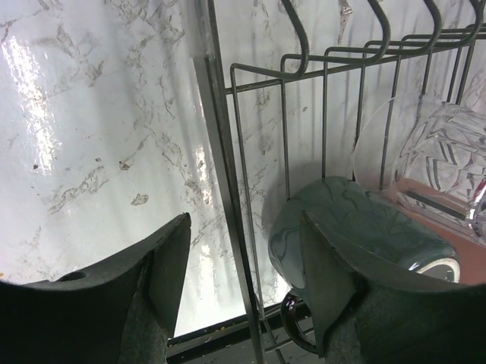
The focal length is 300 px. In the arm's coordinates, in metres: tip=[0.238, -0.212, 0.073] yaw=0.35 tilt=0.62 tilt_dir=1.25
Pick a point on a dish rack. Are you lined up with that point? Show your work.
Dish rack: pixel (459, 39)
Where the gripper would land, going straight down: (206, 176)
Offset right in the image ≈ 0.220 m
Offset up in the image ≈ 0.088 m
Image right, in the arm's axes = (cos(yaw), sin(yaw)) = (cos(0.35), sin(0.35)) = (0.939, 0.343)
Image up, in the arm's axes = (-sin(yaw), cos(yaw)) = (-0.343, 0.939)
Move = offset right × image right + offset up × image up = 0.220 × (0.939, 0.343) + 0.088 × (-0.343, 0.939) = (0.176, 0.158) m
New position = tip + move = (0.238, -0.212) + (0.176, 0.158) = (0.414, -0.054) m
Distance to move = √(0.176² + 0.158²) = 0.237 m
Lined up (within 0.02 m)? 0.237 ≥ 0.02, so no
